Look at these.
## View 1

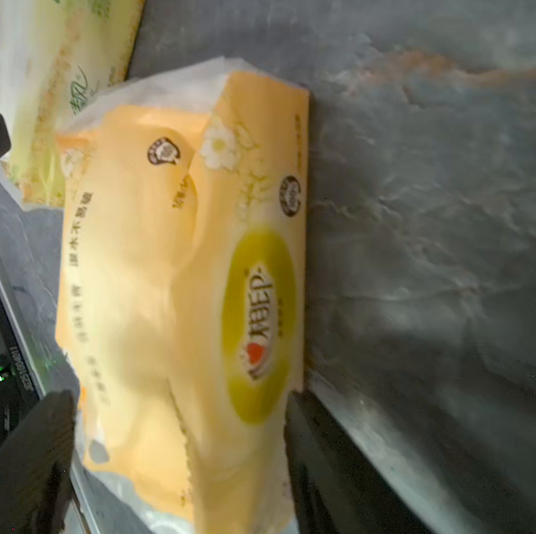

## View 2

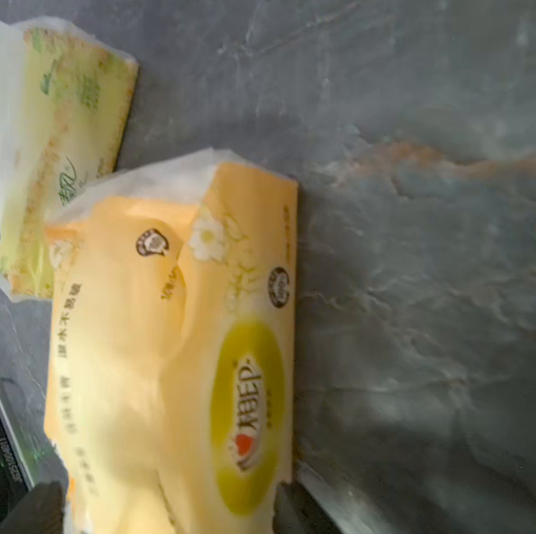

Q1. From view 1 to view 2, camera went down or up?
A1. up

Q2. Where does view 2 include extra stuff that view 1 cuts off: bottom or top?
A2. top

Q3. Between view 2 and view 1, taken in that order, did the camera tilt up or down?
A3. down

